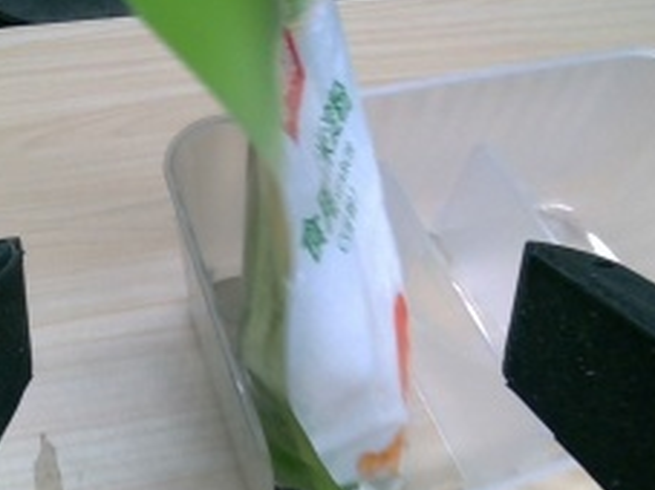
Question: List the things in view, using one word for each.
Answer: Package, container, table, gripper

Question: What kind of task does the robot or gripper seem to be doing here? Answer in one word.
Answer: Placing

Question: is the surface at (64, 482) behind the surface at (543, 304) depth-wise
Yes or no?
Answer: Yes

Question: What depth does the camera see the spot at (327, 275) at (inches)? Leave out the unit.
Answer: 6.2

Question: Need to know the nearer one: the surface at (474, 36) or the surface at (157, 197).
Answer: surface at (157, 197)

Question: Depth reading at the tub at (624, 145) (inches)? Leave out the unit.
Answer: 12.8

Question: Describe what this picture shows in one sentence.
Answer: Two black gripper fingers are on either side of a white and green package with green printed characters, which stands in a clear plastic container with dividers on a light wooden surface.

